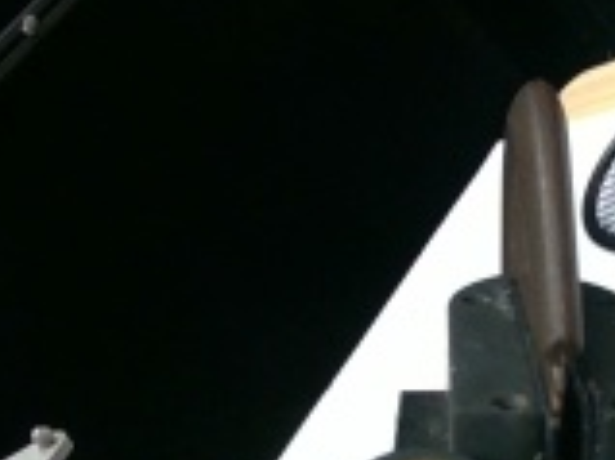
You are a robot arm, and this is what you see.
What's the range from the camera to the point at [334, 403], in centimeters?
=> About 58.7 cm
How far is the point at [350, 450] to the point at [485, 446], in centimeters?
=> About 46.2 cm
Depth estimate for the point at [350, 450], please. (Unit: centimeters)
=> About 52.1 cm
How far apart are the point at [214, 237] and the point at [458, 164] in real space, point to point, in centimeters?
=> About 48.4 cm
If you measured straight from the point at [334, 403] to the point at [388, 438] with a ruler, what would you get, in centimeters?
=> About 10.0 cm
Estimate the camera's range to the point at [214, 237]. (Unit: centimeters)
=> About 132.8 cm
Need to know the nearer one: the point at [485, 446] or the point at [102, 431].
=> The point at [485, 446]
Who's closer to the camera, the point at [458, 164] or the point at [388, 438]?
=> The point at [388, 438]
